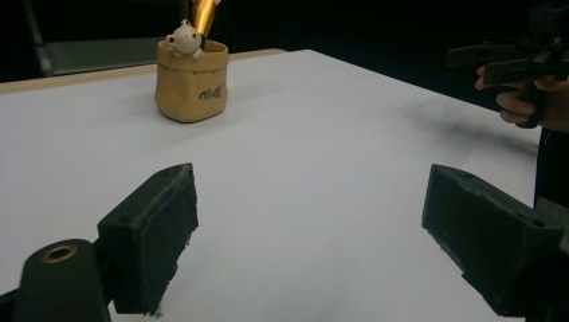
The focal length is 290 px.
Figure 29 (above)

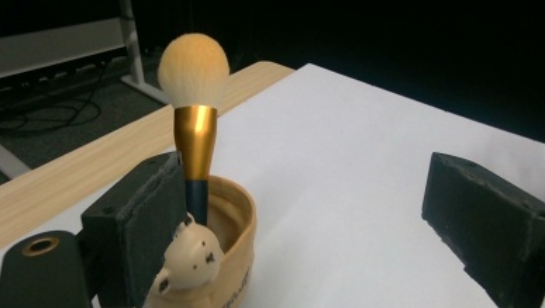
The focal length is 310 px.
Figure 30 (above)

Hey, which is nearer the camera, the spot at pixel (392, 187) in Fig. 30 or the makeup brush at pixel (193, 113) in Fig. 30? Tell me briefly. Looks like the makeup brush at pixel (193, 113) in Fig. 30.
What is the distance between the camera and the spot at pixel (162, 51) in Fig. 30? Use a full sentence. The spot at pixel (162, 51) in Fig. 30 sits about 226.0 cm away.
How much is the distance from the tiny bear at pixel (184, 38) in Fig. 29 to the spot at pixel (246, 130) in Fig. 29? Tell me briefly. About 11.6 cm apart.
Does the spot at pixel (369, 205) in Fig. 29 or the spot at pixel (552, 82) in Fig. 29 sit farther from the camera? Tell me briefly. The spot at pixel (552, 82) in Fig. 29 lies farther out.
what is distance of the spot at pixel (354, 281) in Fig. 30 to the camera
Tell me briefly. About 24.3 cm.
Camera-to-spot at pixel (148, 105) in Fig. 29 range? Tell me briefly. Looks like 35.8 cm.
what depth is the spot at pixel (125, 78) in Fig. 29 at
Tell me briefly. I'd estimate 41.5 cm.
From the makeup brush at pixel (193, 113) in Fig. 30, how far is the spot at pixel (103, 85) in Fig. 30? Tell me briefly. My estimate is 188.8 cm.
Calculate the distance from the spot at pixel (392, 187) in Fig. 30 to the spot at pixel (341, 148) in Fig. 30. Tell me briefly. Estimated: 7.7 cm.
